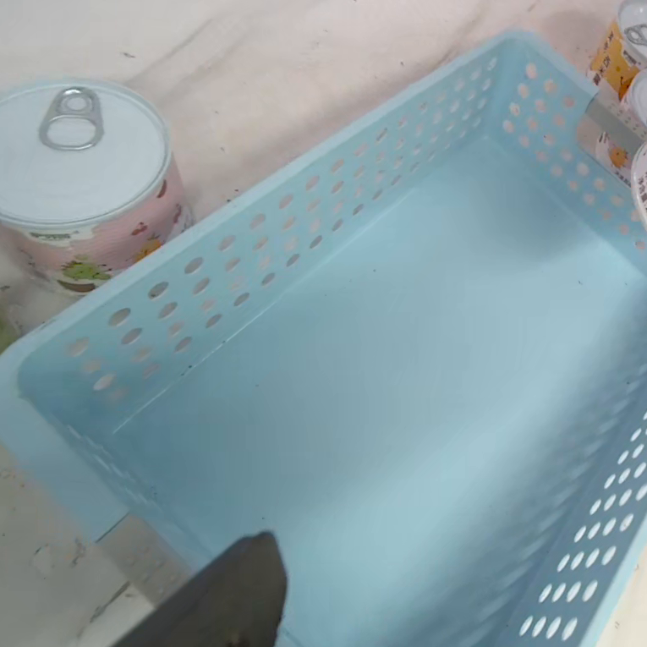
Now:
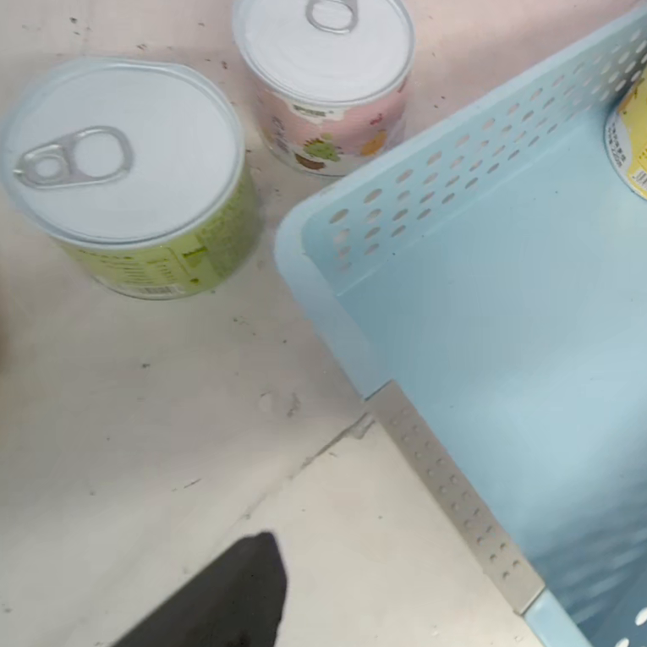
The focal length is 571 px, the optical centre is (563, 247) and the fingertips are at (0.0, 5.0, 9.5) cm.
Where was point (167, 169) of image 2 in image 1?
out of view
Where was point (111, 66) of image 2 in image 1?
out of view
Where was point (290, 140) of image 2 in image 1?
[46, 268]
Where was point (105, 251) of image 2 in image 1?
out of view
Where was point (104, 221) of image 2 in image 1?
out of view
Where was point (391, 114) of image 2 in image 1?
[159, 220]
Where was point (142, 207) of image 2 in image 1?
out of view
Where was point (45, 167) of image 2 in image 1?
out of view
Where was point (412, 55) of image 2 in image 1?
[173, 157]
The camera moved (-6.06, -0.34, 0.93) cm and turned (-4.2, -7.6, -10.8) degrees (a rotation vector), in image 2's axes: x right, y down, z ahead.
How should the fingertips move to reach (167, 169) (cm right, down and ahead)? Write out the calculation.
Same point in image 1: out of view, so can't triangulate
Depth by eye ≈ 21.1 cm
Right of the camera ≈ -14.6 cm
Down from the camera ≈ -2.7 cm
Offset = (right, down, depth) − fingertips = (-14.6, -2.7, 21.1) − (0.0, 5.0, 9.5) = (-14.6, -7.7, 11.6) cm
Between the fingers? no
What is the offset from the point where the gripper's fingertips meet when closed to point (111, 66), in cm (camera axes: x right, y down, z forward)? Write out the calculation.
Same point in image 1: out of view, so can't triangulate
Depth by eye ≈ 21.5 cm
Right of the camera ≈ -17.0 cm
Down from the camera ≈ -6.4 cm
Offset = (right, down, depth) − fingertips = (-17.0, -6.4, 21.5) − (0.0, 5.0, 9.5) = (-17.0, -11.4, 12.0) cm
Between the fingers? no
